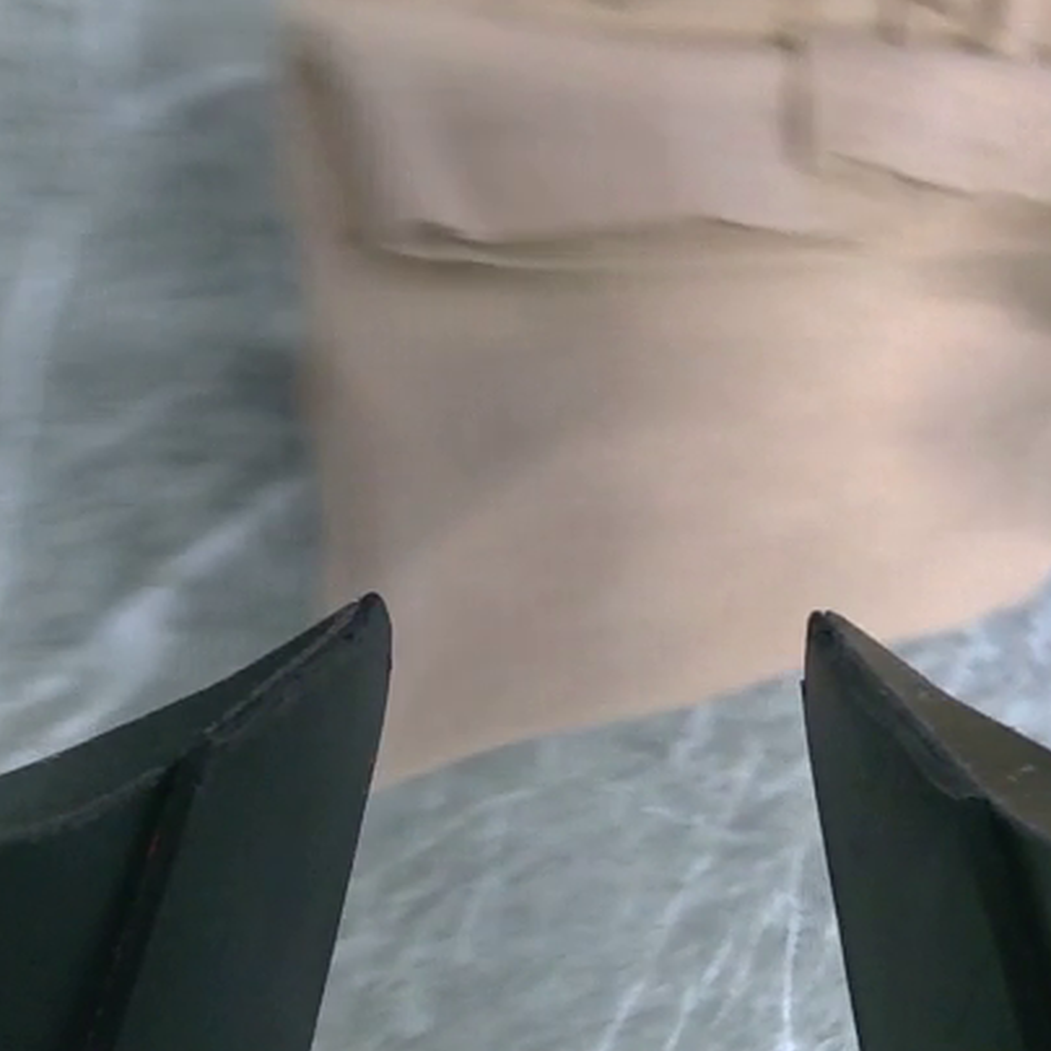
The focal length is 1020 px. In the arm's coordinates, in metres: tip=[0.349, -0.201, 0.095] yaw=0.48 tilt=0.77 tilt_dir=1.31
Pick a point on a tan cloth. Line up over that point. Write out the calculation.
Tan cloth: pixel (722, 198)
Going straight down, the gripper lands at: (395, 480)
Error right in the picture ≈ 0.071 m
Error up in the picture ≈ 0.057 m
Picture right, in the arm's axes = (cos(yaw), sin(yaw)) = (cos(0.48), sin(0.48)) = (0.887, 0.462)
Picture up, in the arm's axes = (-sin(yaw), cos(yaw)) = (-0.462, 0.887)
Move = error right × picture right + error up × picture up = 0.071 × (0.887, 0.462) + 0.057 × (-0.462, 0.887) = (0.037, 0.083) m
Target = tip + move = (0.349, -0.201) + (0.037, 0.083) = (0.386, -0.118) m
Length of the move = √(0.037² + 0.083²) = 0.091 m
Already lined up (within 0.02 m)? 0.091 ≥ 0.02, so no
